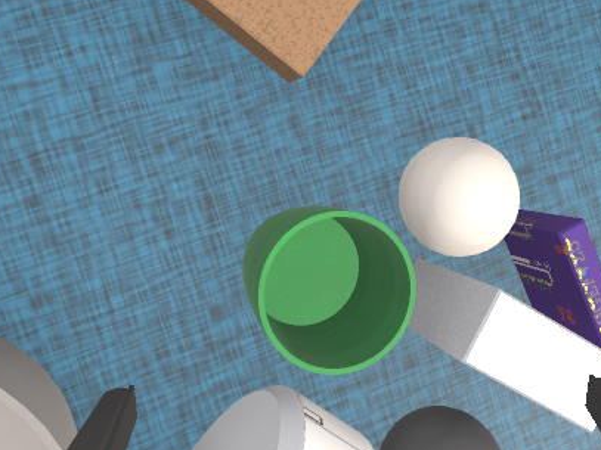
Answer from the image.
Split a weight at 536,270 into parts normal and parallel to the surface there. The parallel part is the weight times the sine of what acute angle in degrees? 90 deg
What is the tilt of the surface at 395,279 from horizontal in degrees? 89 deg
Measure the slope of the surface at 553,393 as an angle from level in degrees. 0 deg
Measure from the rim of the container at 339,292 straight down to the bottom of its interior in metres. 0.042m
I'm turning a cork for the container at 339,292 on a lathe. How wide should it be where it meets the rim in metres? 0.042m
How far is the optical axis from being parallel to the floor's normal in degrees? 14 deg
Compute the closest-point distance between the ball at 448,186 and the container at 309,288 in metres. 0.014m
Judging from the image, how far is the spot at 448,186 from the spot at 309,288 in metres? 0.058m
